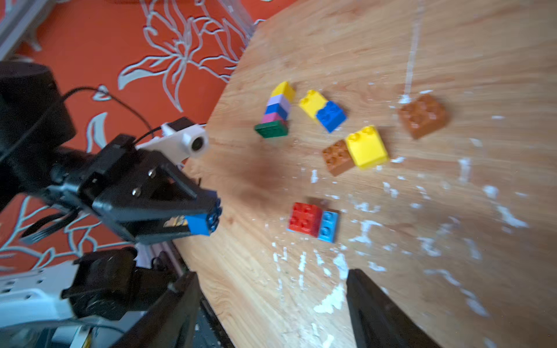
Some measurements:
EE-frame delta to the dark blue lego brick at [331, 116] = 8.1 centimetres to the right / 2.7 centimetres up / 21.6 centimetres forward
